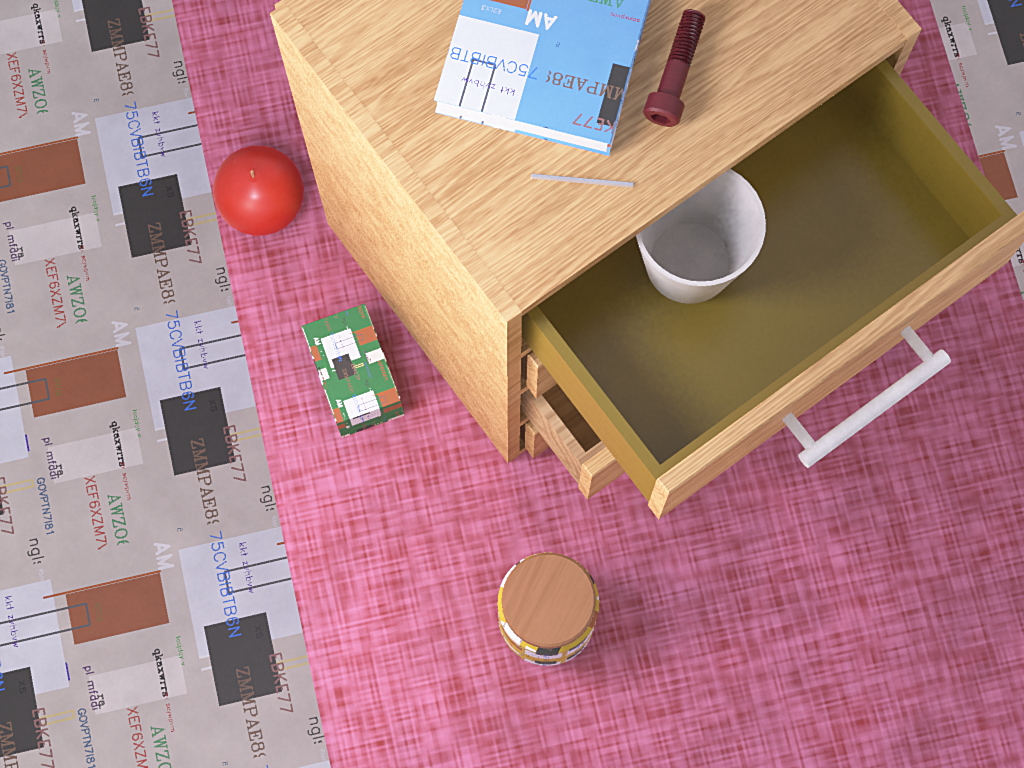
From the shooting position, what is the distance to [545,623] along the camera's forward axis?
5.015 ft

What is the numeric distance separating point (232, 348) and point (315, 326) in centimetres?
83.3

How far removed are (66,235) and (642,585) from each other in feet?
3.730

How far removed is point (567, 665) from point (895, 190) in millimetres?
492

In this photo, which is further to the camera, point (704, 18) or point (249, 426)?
point (249, 426)

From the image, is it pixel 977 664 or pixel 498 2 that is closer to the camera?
pixel 498 2

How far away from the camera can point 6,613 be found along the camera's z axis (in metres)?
2.375

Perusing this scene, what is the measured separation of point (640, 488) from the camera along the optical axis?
4.366 ft

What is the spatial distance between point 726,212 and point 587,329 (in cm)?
12.4

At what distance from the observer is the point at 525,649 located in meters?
1.552

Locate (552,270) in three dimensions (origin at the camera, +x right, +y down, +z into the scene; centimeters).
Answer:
(2.6, -7.3, 126.9)

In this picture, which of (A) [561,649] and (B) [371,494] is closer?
(A) [561,649]

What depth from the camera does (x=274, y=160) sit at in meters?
1.670

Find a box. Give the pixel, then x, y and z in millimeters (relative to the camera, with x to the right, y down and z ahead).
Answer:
(353,370), at (-131, -11, 1636)

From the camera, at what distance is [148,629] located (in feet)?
7.777

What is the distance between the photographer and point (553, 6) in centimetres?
129.2

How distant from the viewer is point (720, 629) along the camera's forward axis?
1636 mm

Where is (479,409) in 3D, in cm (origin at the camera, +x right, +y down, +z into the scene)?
(-2.7, 2.1, 161.9)
